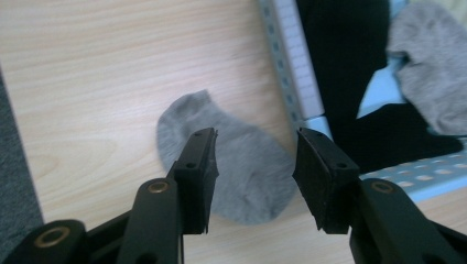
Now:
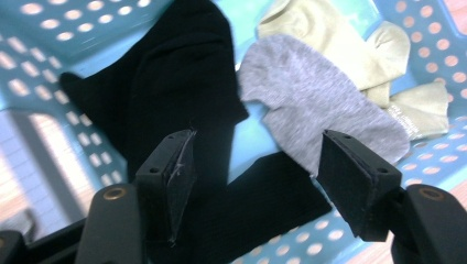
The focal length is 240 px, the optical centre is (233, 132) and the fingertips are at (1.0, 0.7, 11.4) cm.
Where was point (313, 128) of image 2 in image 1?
[442, 88]
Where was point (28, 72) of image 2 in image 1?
out of view
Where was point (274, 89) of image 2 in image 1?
[422, 46]
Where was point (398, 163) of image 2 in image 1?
out of view
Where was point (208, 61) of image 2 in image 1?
[373, 8]
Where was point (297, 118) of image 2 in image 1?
[431, 77]
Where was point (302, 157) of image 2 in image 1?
[426, 111]
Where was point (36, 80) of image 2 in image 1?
out of view
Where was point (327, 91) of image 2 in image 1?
[464, 59]
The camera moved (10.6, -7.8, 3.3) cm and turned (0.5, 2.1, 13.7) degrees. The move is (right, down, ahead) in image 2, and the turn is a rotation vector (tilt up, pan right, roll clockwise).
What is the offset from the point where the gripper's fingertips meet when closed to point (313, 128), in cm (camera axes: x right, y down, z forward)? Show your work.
Match in image 1: (442, 88)
Lens distortion: small
Without the rotation = (442, 88) rotated by (-0.5, -2.1, -13.7) degrees = (411, 46)
Disparity in x = 411 - 313 = 98 px
Pixels from centre = 411 - 233 = 178 px
Depth = (focal length * move right - pixels from centre * move ahead) / disparity = (240 * 10.6 - 178 * 3.3) / 98 = (2544 - 587.4) / 98 = 1956.6 / 98 = 20.0 cm
Right of the camera = (x - centre x) * depth / focal length = (313 - 233) * 20.0 / 240 = 6.7 cm
Down from the camera = (y - centre y) * depth / focal length = (128 - 132) * 20.0 / 240 = -0.3 cm
From the fingertips = (right, down, depth) - fingertips = (6.7, -0.3, 20.0) - (1.0, 0.7, 11.4) = (5.7, -1.0, 8.6) cm
Would closing now pinch that exact spot? no
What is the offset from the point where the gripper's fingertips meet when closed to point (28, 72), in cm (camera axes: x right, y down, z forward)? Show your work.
Match in image 1: out of view, so can't triangulate
Estimated depth ≈ 13.0 cm
Right of the camera ≈ -11.3 cm
Down from the camera ≈ -3.3 cm
From the fingertips = (right, down, depth) - fingertips = (-11.3, -3.3, 13.0) - (1.0, 0.7, 11.4) = (-12.3, -4.0, 1.6) cm
Would closing now pinch that exact spot? no
